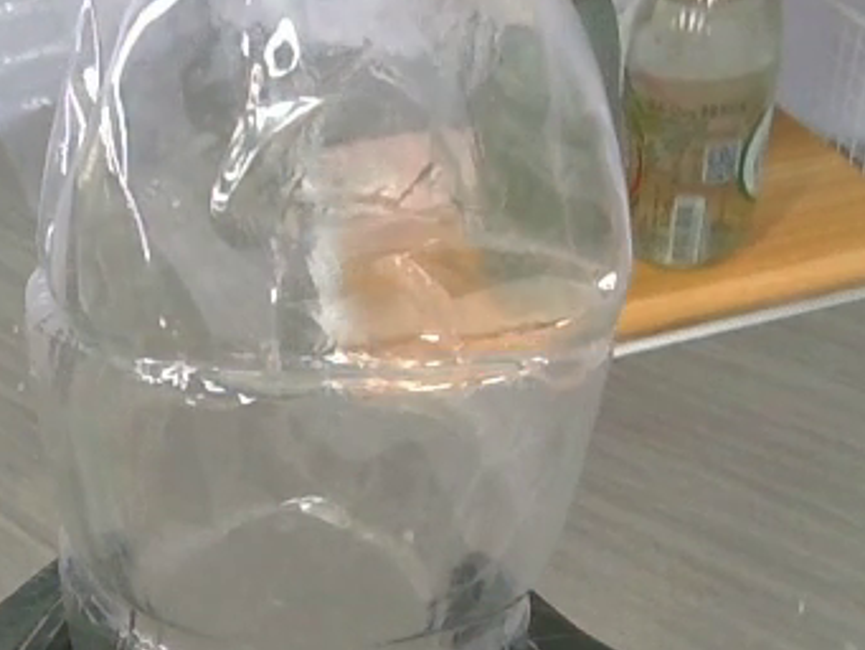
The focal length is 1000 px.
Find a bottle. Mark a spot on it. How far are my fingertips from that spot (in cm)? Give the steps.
Where the fingertips would meet: pixel (287, 571), depth ~ 14.9 cm
Bottle: pixel (703, 39), depth ~ 41.7 cm
Forward = object depth - fingertip depth = 41.7 - 14.9 = 26.8 cm
Right of the fingertips ~ 17.1 cm
Down from the fingertips ~ -19.2 cm
Distance = sqrt(forward**2 + right**2 + down**2) = sqrt(26.8**2 + 17.1**2 + (-19.2)**2) = 37.1 cm
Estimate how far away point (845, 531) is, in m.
0.37
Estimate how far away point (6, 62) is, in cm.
55.3
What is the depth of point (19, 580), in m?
0.42
